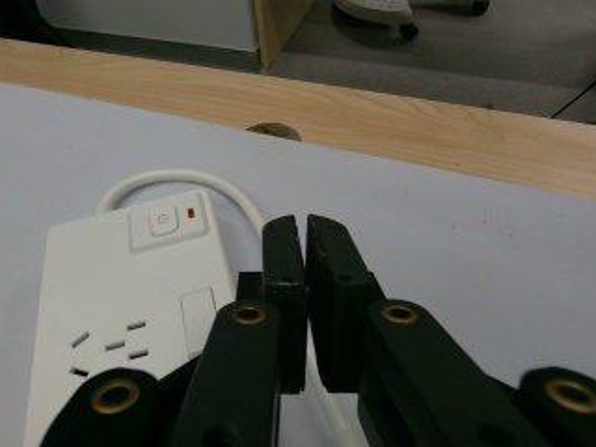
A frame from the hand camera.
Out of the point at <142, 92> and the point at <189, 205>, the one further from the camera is the point at <142, 92>.
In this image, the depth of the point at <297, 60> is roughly 1.50 m.
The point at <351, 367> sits 0.08 m from the camera.
